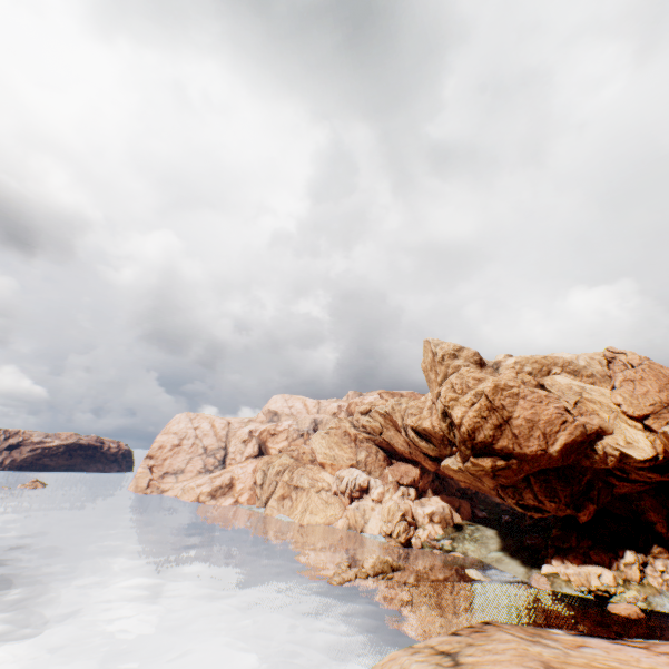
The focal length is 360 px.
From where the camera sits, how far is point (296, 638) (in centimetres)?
3712

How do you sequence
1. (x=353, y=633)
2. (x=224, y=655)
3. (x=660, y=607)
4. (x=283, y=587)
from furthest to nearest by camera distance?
(x=660, y=607) → (x=283, y=587) → (x=353, y=633) → (x=224, y=655)

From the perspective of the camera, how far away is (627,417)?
58.5m

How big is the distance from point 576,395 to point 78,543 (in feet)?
293

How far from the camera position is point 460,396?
210 ft

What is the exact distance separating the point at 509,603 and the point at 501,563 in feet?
66.5

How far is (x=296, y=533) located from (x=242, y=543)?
15.5m

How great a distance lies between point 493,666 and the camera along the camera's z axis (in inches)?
212

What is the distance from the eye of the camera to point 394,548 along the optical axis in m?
75.3

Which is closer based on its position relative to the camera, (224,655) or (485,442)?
(224,655)

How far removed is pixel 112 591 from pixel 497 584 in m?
56.2

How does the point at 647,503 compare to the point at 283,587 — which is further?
the point at 647,503

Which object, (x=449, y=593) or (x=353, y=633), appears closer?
(x=353, y=633)

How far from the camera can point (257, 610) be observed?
139 feet

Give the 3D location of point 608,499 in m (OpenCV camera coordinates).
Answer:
(49.11, 29.63, 63.19)

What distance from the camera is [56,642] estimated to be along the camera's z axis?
108 ft

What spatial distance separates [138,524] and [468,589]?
65623mm

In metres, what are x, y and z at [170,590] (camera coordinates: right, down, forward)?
(-20.73, 32.70, 45.96)

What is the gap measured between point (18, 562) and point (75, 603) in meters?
18.4

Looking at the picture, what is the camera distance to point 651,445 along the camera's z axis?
2190 inches

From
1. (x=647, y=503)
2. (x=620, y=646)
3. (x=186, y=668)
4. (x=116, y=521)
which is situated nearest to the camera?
(x=620, y=646)

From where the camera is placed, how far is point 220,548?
6517 cm

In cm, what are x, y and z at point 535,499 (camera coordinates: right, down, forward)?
(3539, 2899, 6203)
